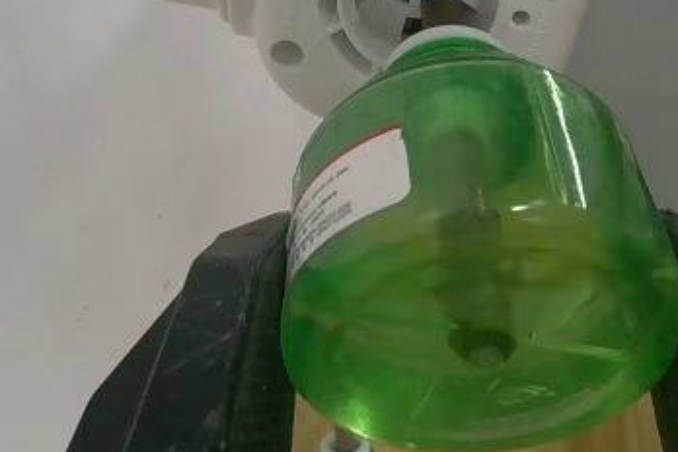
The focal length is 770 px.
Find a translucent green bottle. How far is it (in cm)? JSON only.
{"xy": [488, 293], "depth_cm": 7.2}
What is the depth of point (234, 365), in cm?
6.5
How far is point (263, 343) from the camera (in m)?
0.073
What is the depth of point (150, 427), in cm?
6.0
